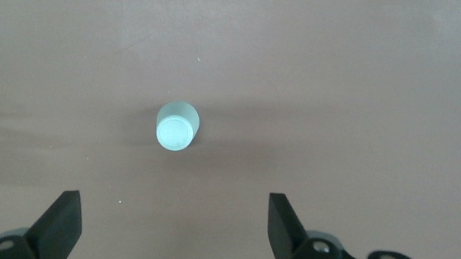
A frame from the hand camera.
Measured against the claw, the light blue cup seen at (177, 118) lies left.
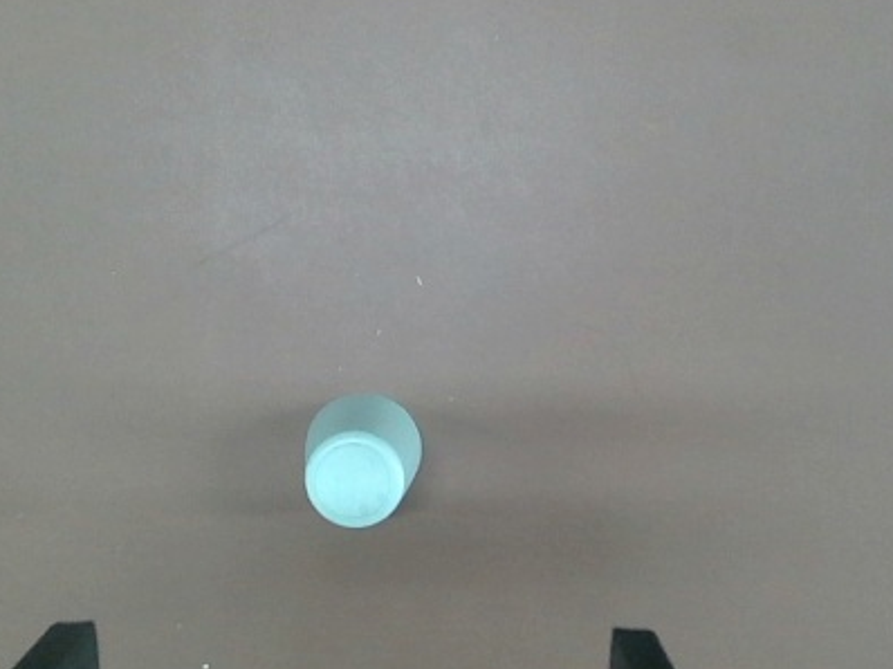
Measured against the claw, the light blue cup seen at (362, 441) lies left.
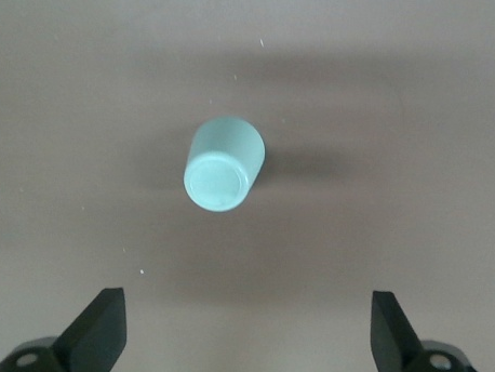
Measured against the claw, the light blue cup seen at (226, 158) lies left.
